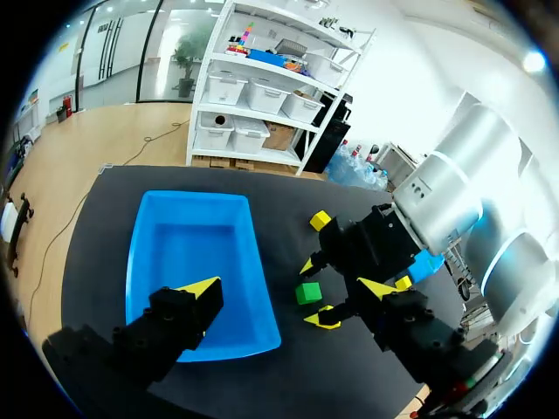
(1) What depth does the camera see point (x=369, y=171) at (mm)? Answer in a sentence.
Solution: Relative to the camera, point (x=369, y=171) sits at a depth of 1736 millimeters.
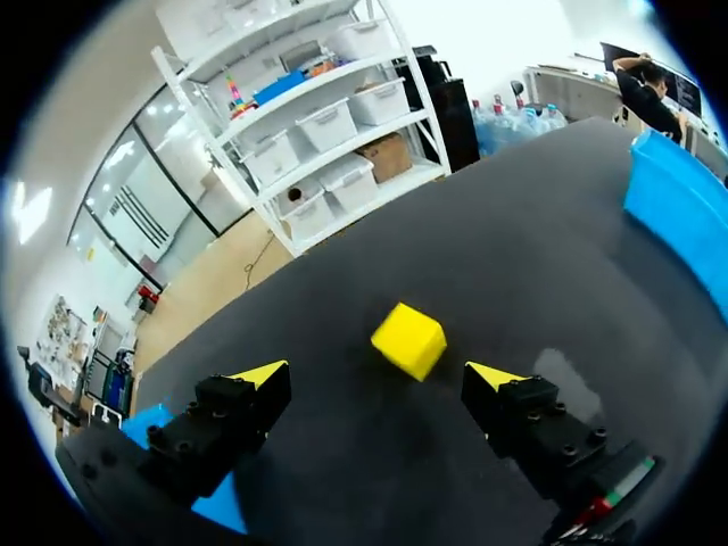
(2) What depth does the camera see the loose yellow cube at (x=408, y=339) at (mm)? Answer in a sentence.
Solution: Relative to the camera, the loose yellow cube at (x=408, y=339) sits at a depth of 129 millimeters.
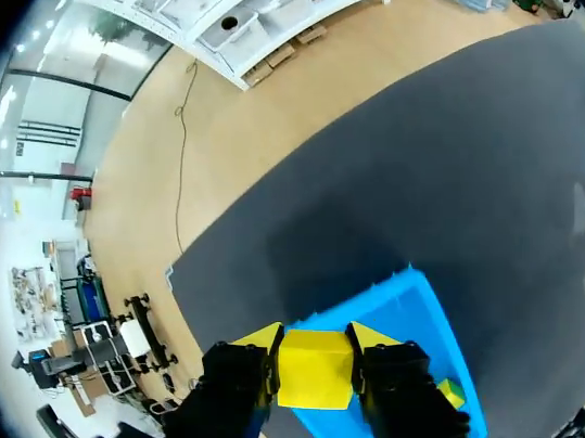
(3) What depth does the camera see the held yellow cube at (x=317, y=370) at (mm)? Answer in a sentence.
Solution: Relative to the camera, the held yellow cube at (x=317, y=370) sits at a depth of 83 millimeters.
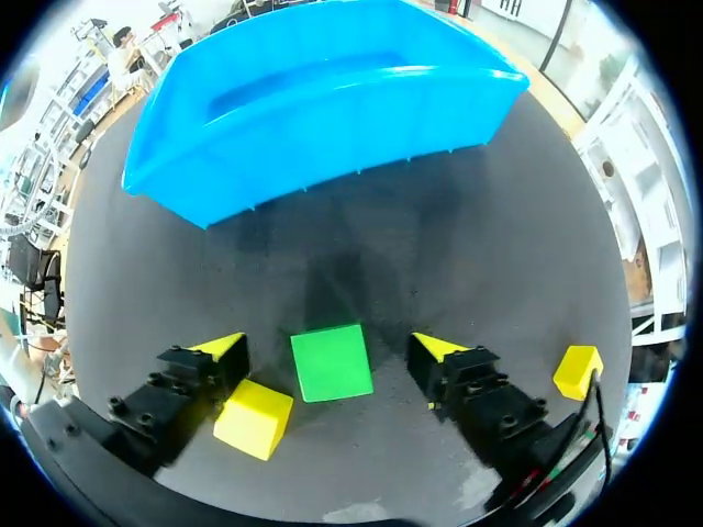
(4) What depth does the camera see the green cube at (x=331, y=361) at (mm)? Answer in a sentence.
Solution: Relative to the camera, the green cube at (x=331, y=361) sits at a depth of 85 millimeters.
